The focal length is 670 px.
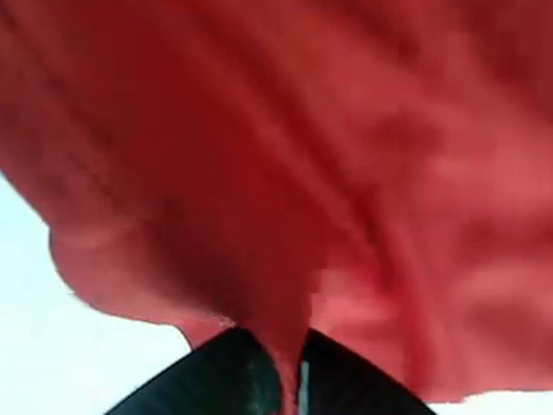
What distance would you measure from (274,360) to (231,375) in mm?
13

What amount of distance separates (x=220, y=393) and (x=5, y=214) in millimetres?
78

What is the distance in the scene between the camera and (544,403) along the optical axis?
163 millimetres

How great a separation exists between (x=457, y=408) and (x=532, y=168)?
0.236 ft

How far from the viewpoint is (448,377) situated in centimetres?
14.6

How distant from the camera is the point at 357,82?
0.400 ft

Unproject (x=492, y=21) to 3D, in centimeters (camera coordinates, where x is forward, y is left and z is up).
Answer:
(11.4, -3.7, 3.1)

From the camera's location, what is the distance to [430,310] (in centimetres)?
14.0

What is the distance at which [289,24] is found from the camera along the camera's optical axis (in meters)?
0.12

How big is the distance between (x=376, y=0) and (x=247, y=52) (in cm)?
2.4

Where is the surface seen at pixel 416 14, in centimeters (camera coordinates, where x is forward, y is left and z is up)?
(11.5, -2.4, 3.3)

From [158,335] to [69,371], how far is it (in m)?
0.03

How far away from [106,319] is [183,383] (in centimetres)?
6.2

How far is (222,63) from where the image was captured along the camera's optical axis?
0.12m

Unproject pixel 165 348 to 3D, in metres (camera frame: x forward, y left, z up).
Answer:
(0.169, 0.028, -0.036)

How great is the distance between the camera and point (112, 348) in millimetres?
171

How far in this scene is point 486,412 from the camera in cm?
16.6

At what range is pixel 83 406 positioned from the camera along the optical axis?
18.1 cm
